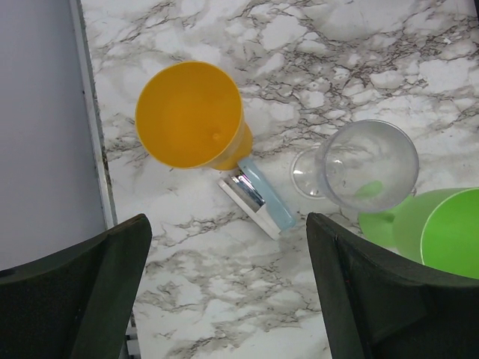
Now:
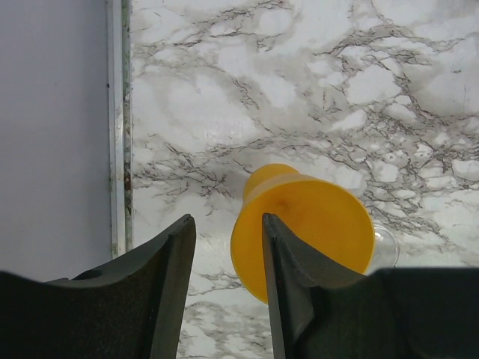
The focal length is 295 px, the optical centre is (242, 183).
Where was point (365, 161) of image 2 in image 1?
[293, 94]
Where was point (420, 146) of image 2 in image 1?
[337, 70]
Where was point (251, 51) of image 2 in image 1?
[180, 31]
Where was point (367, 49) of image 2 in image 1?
[270, 5]
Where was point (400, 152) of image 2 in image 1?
[321, 79]
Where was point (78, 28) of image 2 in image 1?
[46, 44]
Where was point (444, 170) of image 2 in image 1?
[365, 85]
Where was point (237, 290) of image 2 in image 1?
[209, 233]
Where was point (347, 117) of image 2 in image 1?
[268, 61]
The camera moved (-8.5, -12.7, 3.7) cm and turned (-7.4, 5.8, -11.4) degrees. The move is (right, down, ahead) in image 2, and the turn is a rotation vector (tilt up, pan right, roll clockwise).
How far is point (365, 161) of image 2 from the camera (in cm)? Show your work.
In image 1: (293, 94)
Lens distortion: small
Without the rotation = (293, 94) rotated by (7.4, -5.8, 11.4) degrees = (285, 62)
Disparity in y = 62 − 161 = -99 px
Pixels from centre = 62 − 183 = -121 px
Depth = (focal length × move down − pixels from centre × move ahead) ÷ disparity = (295 × (-12.7) − (-121) × 3.7) ÷ (-99) = (-3746.5 − (-447.7)) ÷ (-99) = -3298.8 ÷ (-99) = 33.3 cm
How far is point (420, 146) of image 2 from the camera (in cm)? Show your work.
In image 1: (337, 70)
Lens distortion: small
Without the rotation = (337, 70) rotated by (7.4, -5.8, 11.4) degrees = (334, 48)
Disparity in y = 48 − 146 = -98 px
Pixels from centre = 48 − 183 = -135 px
Depth = (focal length × move down − pixels from centre × move ahead) ÷ disparity = (295 × (-12.7) − (-135) × 3.7) ÷ (-98) = (-3746.5 − (-499.5)) ÷ (-98) = -3247 ÷ (-98) = 33.1 cm
